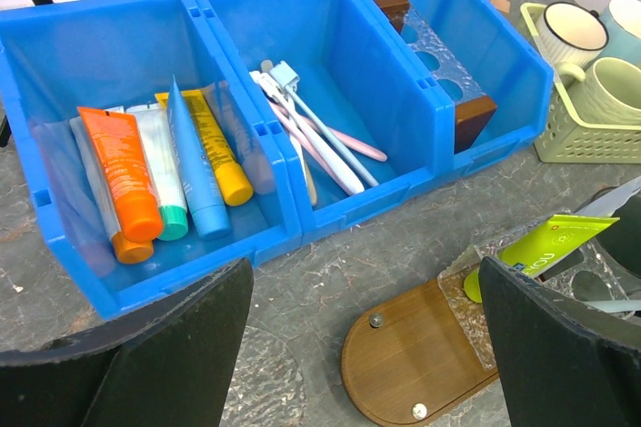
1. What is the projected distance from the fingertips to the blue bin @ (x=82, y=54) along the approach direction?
9.4in
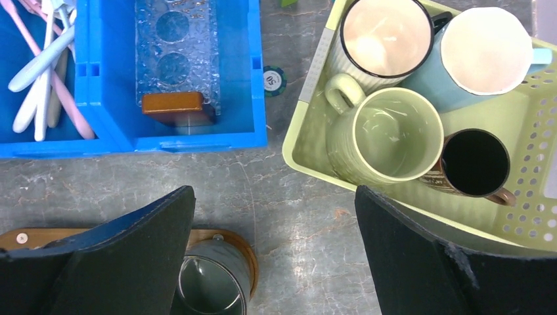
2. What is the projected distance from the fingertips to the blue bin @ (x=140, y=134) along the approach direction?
5.2in
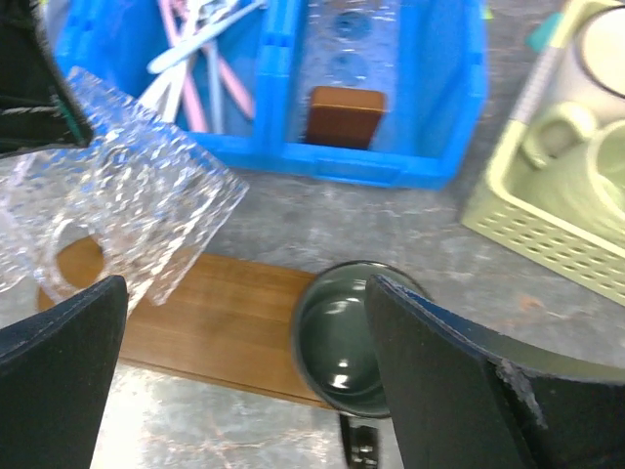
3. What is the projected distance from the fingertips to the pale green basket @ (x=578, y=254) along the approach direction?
4.2in
